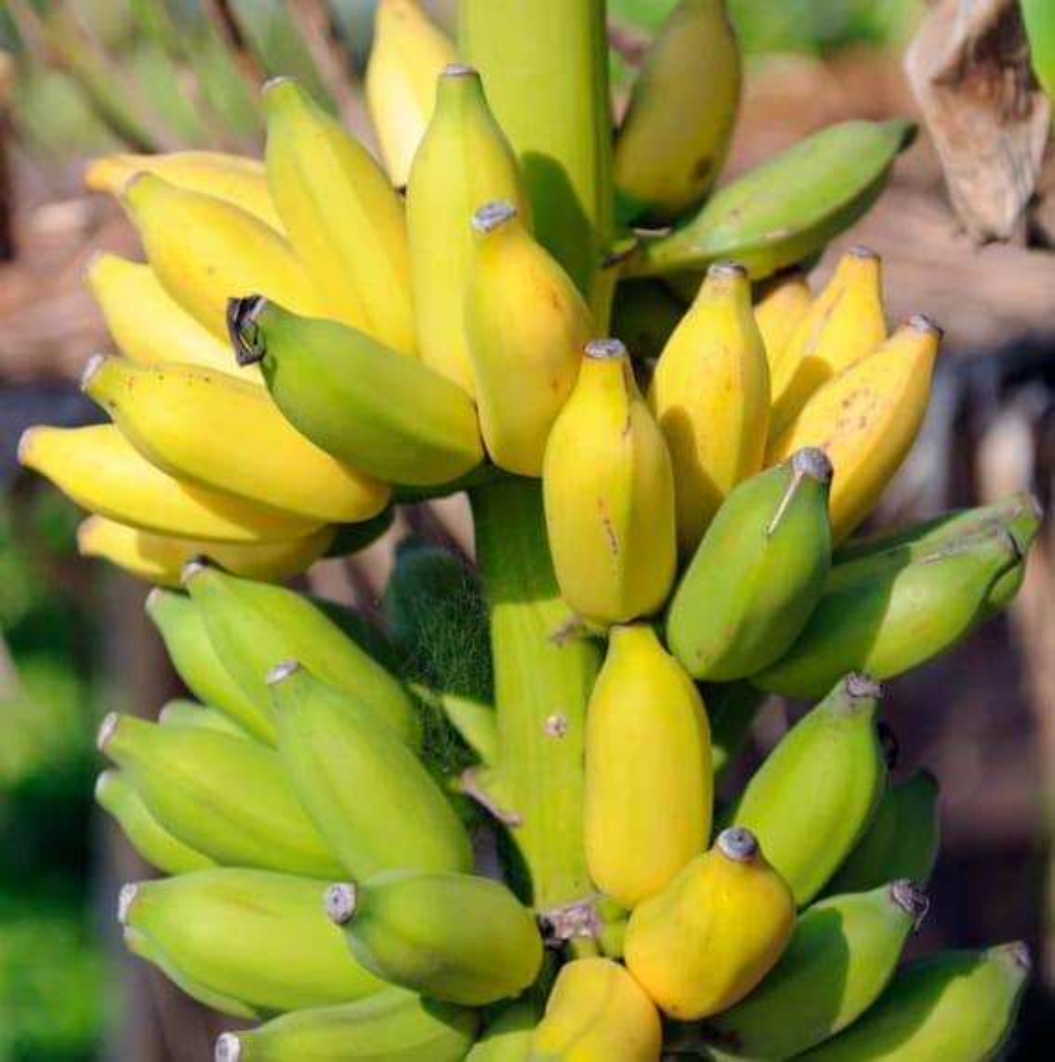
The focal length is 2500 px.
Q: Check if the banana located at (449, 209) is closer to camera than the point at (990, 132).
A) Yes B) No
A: A) Yes
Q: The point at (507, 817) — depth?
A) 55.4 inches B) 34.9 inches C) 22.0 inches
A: B) 34.9 inches
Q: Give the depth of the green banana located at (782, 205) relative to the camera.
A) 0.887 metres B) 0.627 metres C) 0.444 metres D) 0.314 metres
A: A) 0.887 metres
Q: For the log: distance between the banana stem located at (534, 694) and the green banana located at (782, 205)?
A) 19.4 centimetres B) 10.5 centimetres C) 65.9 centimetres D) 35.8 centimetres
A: A) 19.4 centimetres
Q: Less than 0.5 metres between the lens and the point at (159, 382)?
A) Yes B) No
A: B) No
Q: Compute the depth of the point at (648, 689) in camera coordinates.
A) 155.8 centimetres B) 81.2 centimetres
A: B) 81.2 centimetres
